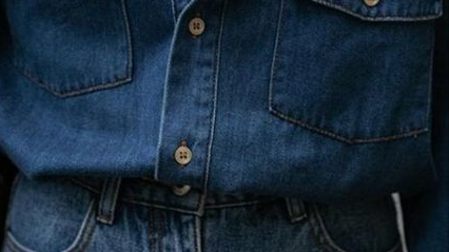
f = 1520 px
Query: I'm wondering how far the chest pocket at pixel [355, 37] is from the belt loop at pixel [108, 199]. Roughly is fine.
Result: Roughly 23 centimetres.
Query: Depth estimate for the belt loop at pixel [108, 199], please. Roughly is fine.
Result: Somewhere near 118 centimetres.
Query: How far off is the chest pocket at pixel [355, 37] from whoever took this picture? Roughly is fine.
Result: 116 centimetres or so.
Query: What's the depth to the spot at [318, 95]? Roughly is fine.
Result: Looks like 116 centimetres.
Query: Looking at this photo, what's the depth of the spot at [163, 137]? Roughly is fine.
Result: Its depth is about 114 centimetres.
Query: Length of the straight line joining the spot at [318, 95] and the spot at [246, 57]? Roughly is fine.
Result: Somewhere around 6 centimetres.
